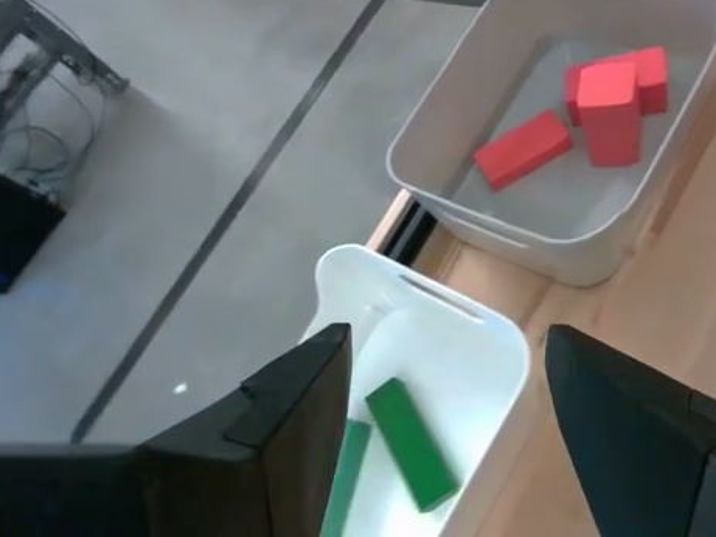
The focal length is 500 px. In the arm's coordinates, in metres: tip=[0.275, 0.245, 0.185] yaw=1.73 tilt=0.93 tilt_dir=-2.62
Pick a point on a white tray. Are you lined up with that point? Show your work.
White tray: pixel (472, 343)
Going straight down, the gripper lands at: (588, 456)
Gap right in the image ≈ -0.058 m
Gap up in the image ≈ 0.068 m
Image right, in the arm's axes = (cos(yaw), sin(yaw)) = (cos(1.73), sin(1.73)) = (-0.159, 0.987)
Image up, in the arm's axes = (-sin(yaw), cos(yaw)) = (-0.987, -0.159)
Move = gap right * image right + gap up * image up = -0.058 * (-0.159, 0.987) + 0.068 * (-0.987, -0.159) = (-0.058, -0.068) m
Target = tip + move = (0.275, 0.245) + (-0.058, -0.068) = (0.217, 0.177) m
Distance to move = sqrt((-0.058)^2 + (-0.068)^2) = 0.089 m
Lined up (within 0.02 m)? 0.089 >= 0.02, so no
